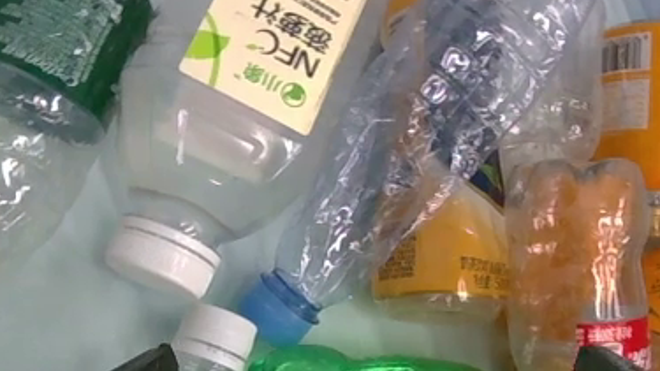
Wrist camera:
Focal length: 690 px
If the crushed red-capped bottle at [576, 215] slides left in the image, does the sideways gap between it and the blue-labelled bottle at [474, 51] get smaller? yes
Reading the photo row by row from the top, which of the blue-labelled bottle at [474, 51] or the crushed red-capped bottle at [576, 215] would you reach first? the blue-labelled bottle
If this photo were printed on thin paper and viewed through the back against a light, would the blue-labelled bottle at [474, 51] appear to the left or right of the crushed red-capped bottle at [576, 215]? right
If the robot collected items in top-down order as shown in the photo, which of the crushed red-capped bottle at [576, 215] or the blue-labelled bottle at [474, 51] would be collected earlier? the blue-labelled bottle
